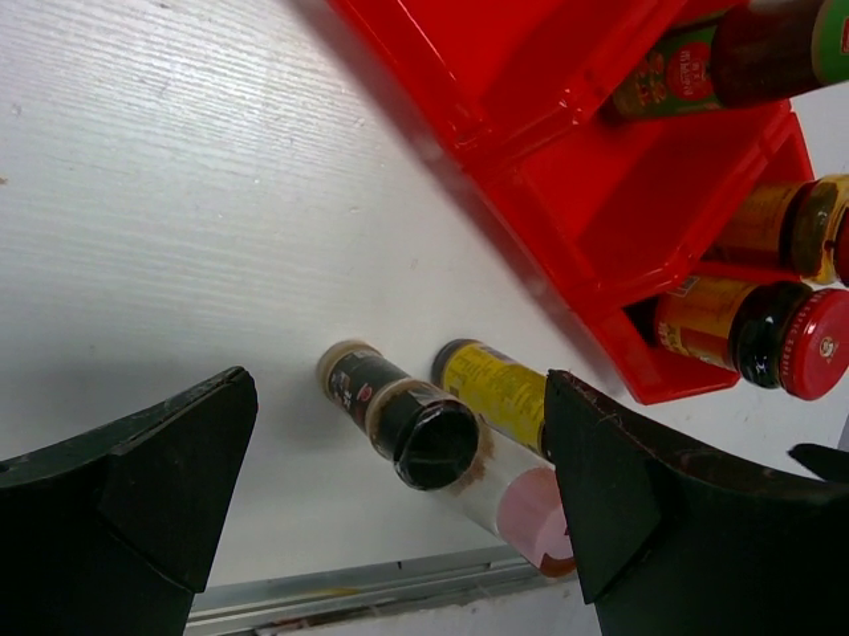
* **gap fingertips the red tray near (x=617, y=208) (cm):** 27.0
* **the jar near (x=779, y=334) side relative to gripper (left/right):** right
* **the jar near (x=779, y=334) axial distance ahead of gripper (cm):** 9.6
